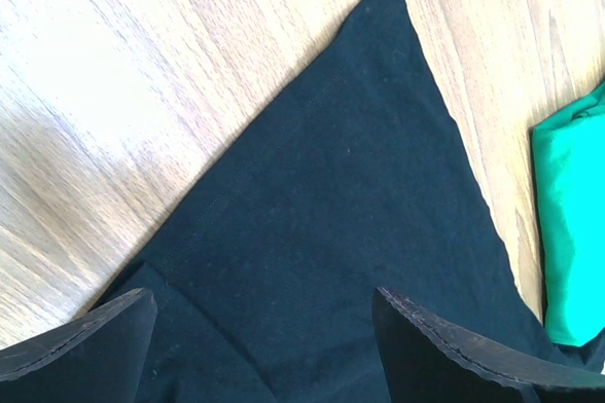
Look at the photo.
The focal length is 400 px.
From the end effector fingertips to the cloth at (x=567, y=141) it is 31.8 centimetres.
